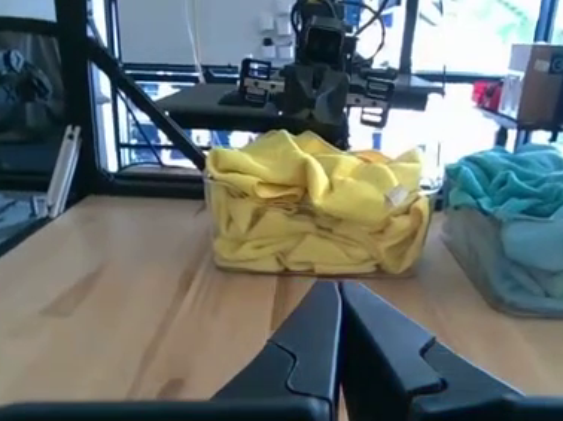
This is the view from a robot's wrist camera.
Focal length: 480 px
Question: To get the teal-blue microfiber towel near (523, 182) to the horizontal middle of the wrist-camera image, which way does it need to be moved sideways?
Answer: Left

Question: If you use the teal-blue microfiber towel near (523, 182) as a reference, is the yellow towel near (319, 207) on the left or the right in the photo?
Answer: Left

